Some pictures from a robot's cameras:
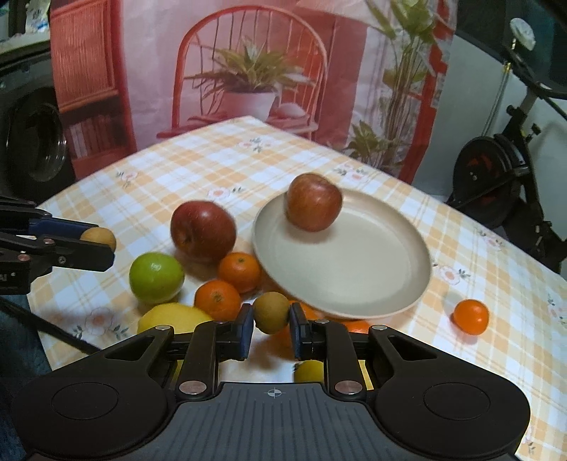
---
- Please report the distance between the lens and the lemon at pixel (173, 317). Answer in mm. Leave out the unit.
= 159
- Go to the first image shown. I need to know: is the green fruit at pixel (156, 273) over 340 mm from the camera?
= no
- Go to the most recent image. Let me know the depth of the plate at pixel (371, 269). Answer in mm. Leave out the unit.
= 266
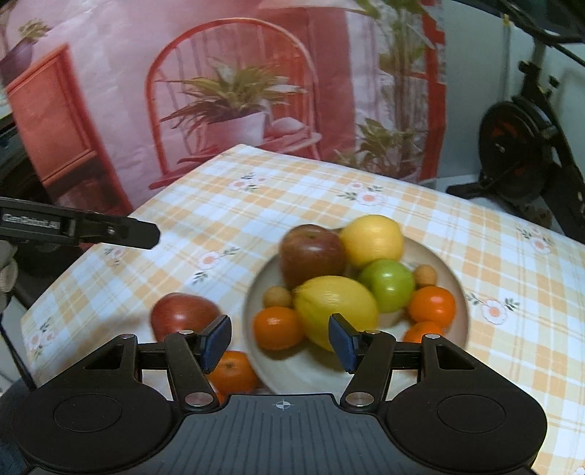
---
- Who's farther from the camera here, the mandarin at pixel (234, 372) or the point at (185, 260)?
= point at (185, 260)
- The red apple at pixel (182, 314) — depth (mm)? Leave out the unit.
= 196
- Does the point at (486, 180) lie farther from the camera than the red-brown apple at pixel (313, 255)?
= yes
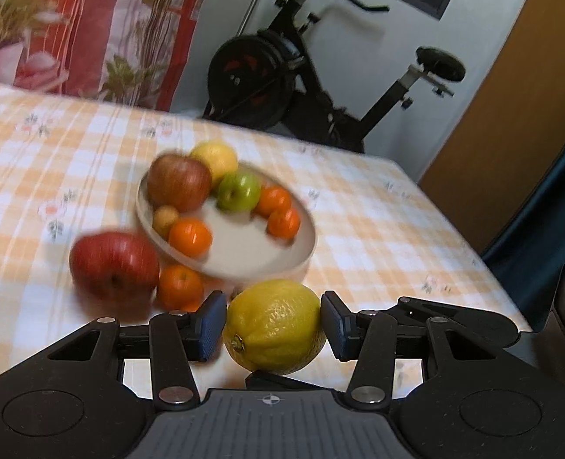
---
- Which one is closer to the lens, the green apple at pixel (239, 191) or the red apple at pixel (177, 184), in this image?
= red apple
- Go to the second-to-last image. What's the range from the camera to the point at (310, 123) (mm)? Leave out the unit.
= 655
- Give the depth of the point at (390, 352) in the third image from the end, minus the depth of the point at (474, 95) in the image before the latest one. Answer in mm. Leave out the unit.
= -859
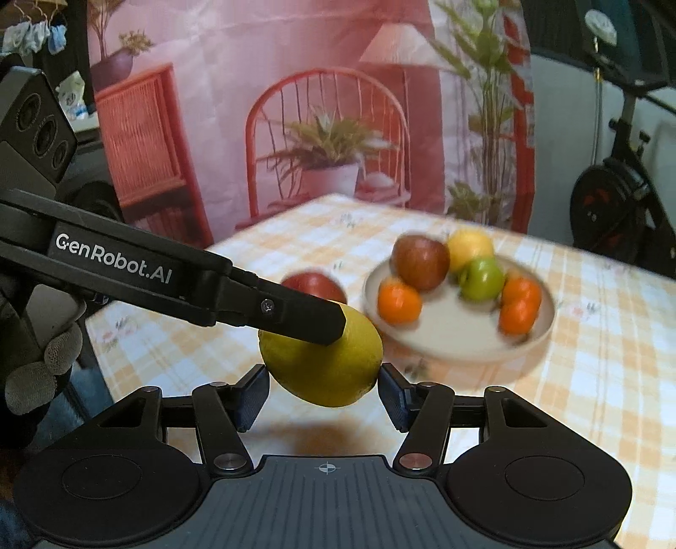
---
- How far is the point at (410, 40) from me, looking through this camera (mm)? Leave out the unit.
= 577
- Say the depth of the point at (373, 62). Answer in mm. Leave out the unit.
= 602
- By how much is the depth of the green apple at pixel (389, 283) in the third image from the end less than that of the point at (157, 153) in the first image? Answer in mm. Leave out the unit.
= 242
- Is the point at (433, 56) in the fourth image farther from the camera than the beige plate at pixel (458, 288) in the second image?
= yes
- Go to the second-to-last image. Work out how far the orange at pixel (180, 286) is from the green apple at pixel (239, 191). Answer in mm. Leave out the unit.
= 136
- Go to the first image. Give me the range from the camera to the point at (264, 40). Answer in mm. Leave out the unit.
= 517
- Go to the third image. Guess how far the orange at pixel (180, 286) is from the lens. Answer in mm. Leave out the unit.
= 235
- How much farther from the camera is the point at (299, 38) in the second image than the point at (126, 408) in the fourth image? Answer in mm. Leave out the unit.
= 421
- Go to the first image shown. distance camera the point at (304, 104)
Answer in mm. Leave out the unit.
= 677
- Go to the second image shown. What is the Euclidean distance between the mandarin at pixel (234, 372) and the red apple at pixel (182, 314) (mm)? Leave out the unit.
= 59
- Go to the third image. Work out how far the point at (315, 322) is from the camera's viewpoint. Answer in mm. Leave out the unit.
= 150
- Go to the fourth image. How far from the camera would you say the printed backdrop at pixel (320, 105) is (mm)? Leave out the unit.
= 640
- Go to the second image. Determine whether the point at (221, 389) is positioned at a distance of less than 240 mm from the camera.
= yes
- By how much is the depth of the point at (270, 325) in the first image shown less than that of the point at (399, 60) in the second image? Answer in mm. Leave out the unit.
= 444
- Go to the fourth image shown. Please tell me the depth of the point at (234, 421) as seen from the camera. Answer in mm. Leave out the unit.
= 96
